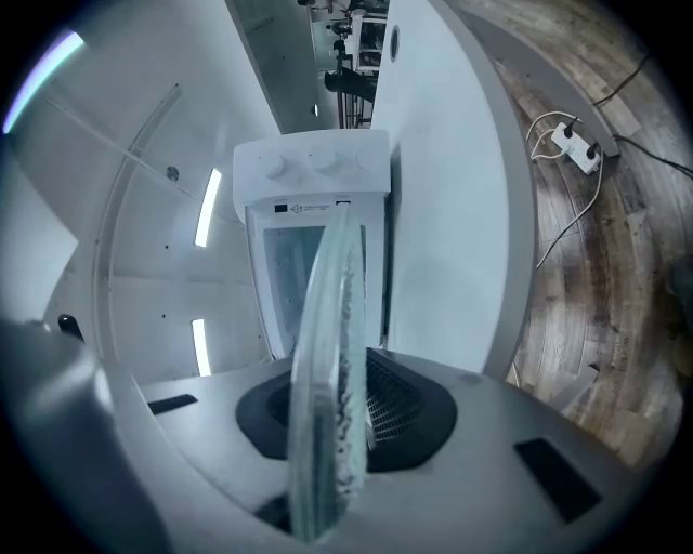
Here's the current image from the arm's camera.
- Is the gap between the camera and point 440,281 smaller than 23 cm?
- yes
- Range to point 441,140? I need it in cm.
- The camera is 9.6 cm from point 441,140.
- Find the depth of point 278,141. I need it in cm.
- Around 18.4 cm.
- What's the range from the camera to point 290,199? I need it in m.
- Point 290,199 sits about 0.234 m away.
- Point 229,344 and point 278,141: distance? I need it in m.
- Somewhere around 4.261 m.
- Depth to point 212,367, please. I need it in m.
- Looks like 2.467 m.
